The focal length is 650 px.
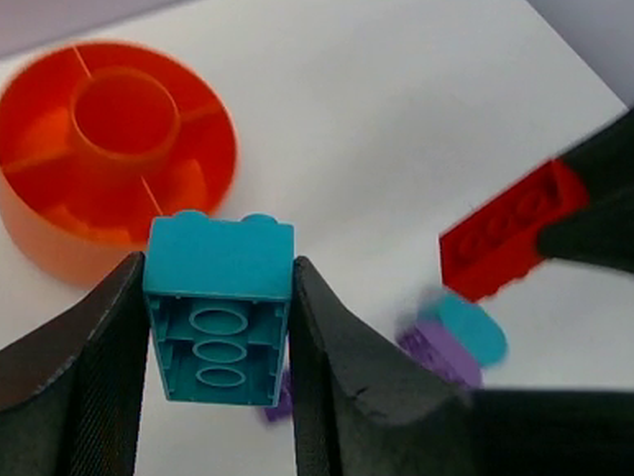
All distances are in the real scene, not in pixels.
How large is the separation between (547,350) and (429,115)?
234 mm

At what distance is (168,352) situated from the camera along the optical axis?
0.15 metres

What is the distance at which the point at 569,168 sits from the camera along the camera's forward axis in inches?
10.88

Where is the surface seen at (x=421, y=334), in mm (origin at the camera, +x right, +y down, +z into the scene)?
(74, 68, 482)

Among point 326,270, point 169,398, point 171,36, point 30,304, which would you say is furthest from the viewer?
point 171,36

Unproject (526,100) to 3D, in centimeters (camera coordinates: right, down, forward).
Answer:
(21.8, -14.5, 69.0)

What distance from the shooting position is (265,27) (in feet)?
1.95

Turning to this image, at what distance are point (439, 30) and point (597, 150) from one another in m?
0.46

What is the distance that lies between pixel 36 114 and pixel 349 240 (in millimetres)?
257

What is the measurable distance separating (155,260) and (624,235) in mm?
186

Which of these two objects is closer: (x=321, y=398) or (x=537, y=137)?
(x=321, y=398)

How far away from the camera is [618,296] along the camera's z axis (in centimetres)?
61.7

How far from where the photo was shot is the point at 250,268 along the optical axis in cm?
13.4

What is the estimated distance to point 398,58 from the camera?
0.64 m

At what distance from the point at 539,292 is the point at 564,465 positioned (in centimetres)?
57.7

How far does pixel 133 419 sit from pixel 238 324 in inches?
1.23

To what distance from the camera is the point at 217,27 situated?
0.57 meters

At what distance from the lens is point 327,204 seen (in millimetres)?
534

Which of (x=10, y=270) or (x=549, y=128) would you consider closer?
(x=10, y=270)

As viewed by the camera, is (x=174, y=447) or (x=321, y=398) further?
(x=174, y=447)

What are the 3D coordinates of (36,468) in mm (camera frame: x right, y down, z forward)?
(-29, 24, 66)

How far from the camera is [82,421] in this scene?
0.276 ft

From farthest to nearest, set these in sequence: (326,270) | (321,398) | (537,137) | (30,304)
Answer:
(537,137) → (326,270) → (30,304) → (321,398)
